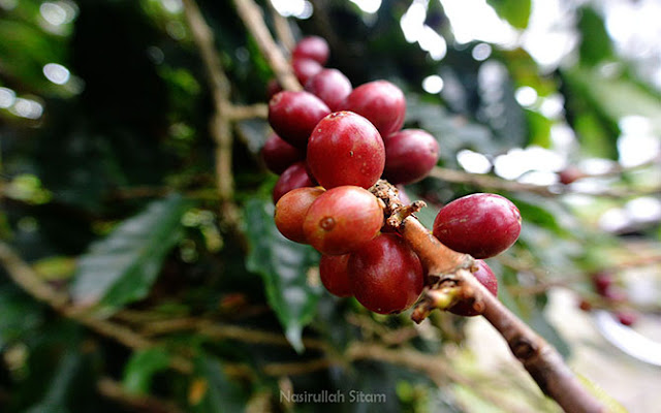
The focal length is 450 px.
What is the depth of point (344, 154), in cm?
8.0
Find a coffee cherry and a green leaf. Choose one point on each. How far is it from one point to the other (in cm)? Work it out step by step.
Coffee cherry: pixel (478, 224), depth: about 7.7 cm
Green leaf: pixel (281, 269), depth: about 15.0 cm
Difference across the image: about 4.5 cm
Depth difference = 15.0 - 7.7 = 7.3 cm
Distance = sqrt(difference across the image^2 + depth difference^2) = sqrt(4.5^2 + 7.3^2) = 8.6 cm
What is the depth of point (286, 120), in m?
0.10
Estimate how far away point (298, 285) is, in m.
0.15
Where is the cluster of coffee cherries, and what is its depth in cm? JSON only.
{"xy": [341, 180], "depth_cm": 8.3}
